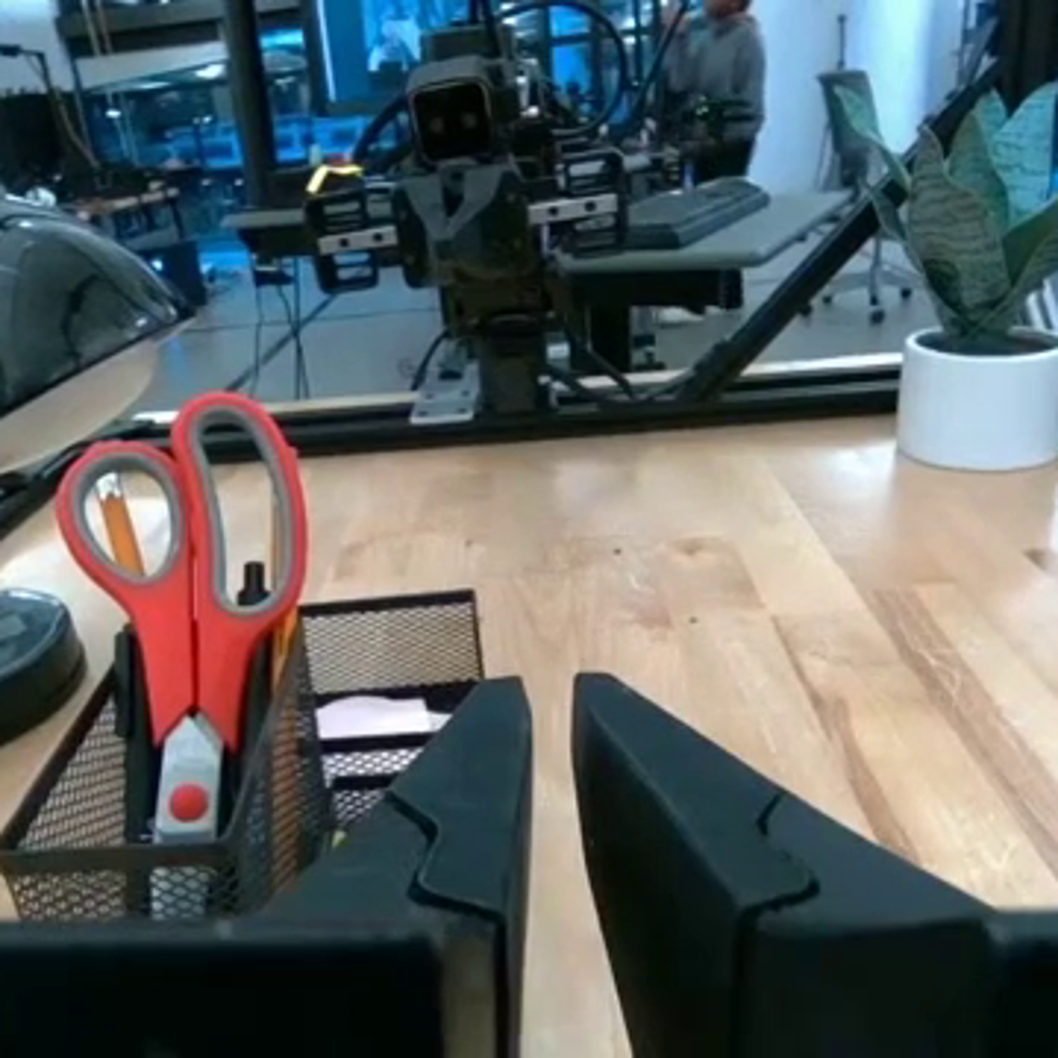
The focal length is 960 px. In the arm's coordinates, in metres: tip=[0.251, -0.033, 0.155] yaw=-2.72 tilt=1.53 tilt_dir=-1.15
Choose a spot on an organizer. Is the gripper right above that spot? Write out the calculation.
Organizer: at (395, 648)
Going straight down, the gripper lands: below the picture
Gap right in the picture ~ -0.047 m
Gap up in the picture ~ 0.274 m
Picture right, in the arm's axes = (cos(yaw), sin(yaw)) = (cos(-2.72), sin(-2.72)) = (-0.912, -0.409)
Picture up, in the arm's axes = (-sin(yaw), cos(yaw)) = (0.409, -0.912)
Move = gap right * picture right + gap up * picture up = -0.047 * (-0.912, -0.409) + 0.274 * (0.409, -0.912) = (0.155, -0.231) m
Goal = tip + move = (0.251, -0.033) + (0.155, -0.231) = (0.406, -0.264) m
Distance to move = sqrt(0.155**2 + (-0.231)**2) = 0.278 m
Lined up (within 0.02 m)? 0.278 >= 0.02, so no
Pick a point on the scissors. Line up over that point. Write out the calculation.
Scissors: at (204, 630)
Going straight down, the gripper lands: below the picture
Gap right in the picture ~ -0.083 m
Gap up in the picture ~ 0.139 m
Picture right, in the arm's axes = (cos(yaw), sin(yaw)) = (cos(-2.72), sin(-2.72)) = (-0.912, -0.409)
Picture up, in the arm's axes = (-sin(yaw), cos(yaw)) = (0.409, -0.912)
Move = gap right * picture right + gap up * picture up = -0.083 * (-0.912, -0.409) + 0.139 * (0.409, -0.912) = (0.133, -0.093) m
Goal = tip + move = (0.251, -0.033) + (0.133, -0.093) = (0.384, -0.126) m
Distance to move = sqrt(0.133**2 + (-0.093)**2) = 0.162 m
Lined up before moving (within 0.02 m)? 0.162 >= 0.02, so no
